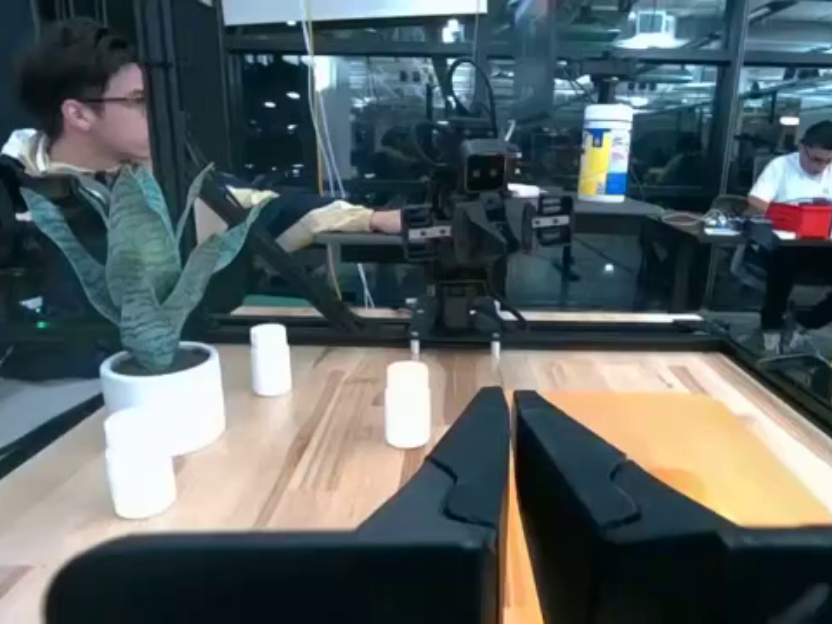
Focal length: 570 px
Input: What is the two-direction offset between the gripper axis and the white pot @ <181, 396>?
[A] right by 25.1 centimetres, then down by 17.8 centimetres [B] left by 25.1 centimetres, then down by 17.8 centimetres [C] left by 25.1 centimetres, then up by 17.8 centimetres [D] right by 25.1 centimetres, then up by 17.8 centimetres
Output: [B] left by 25.1 centimetres, then down by 17.8 centimetres
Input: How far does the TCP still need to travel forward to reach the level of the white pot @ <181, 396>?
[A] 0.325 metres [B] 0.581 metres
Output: [A] 0.325 metres
